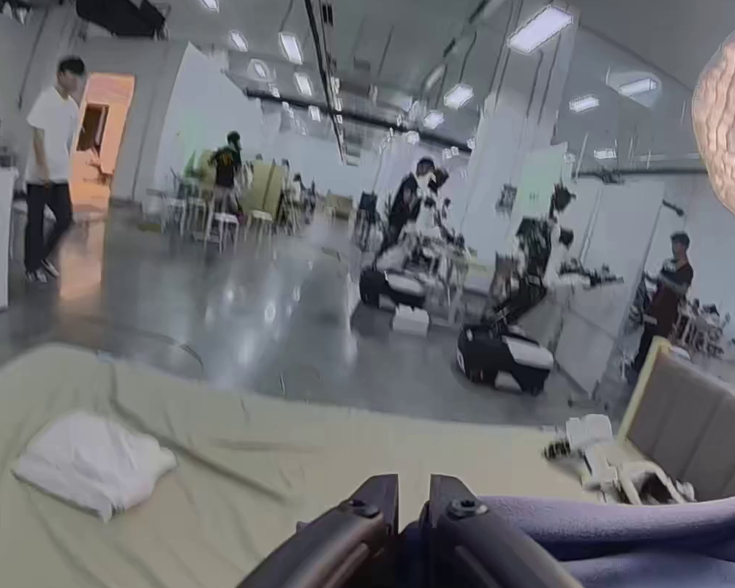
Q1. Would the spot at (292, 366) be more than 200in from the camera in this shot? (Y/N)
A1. N

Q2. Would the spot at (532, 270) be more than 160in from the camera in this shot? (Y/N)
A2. N

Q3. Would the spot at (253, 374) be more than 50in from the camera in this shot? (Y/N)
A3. Y

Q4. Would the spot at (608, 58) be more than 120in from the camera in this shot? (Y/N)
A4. Y

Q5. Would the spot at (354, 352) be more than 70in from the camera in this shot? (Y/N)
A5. Y

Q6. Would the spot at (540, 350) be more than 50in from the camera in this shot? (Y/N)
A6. Y

